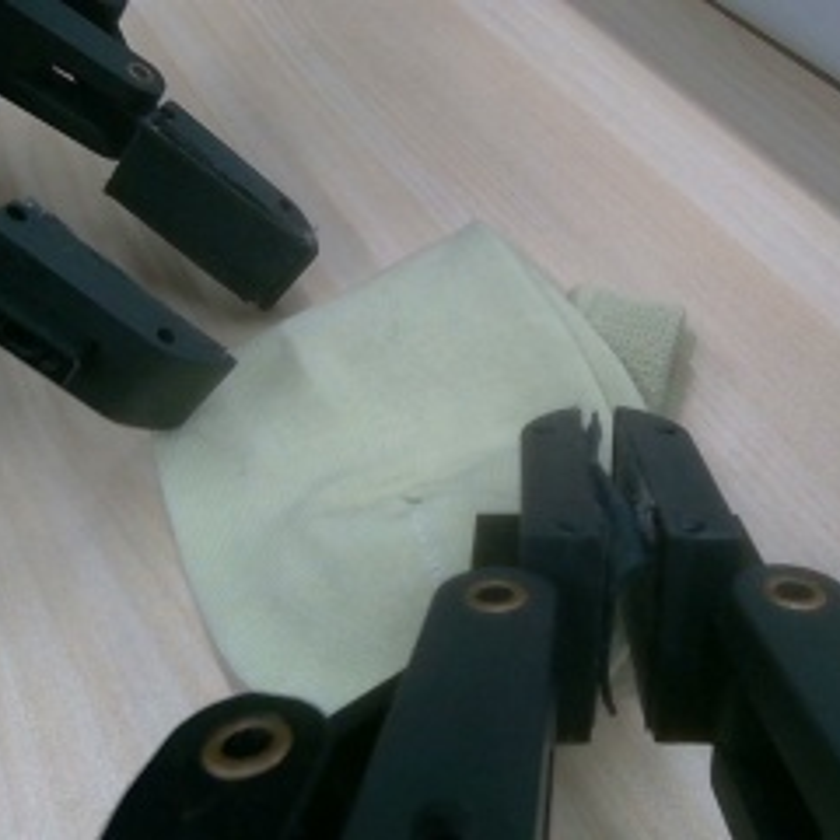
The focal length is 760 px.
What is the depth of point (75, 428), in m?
0.165
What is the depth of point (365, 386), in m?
0.140
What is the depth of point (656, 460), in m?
0.084
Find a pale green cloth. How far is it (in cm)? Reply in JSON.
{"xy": [334, 467], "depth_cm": 12.9}
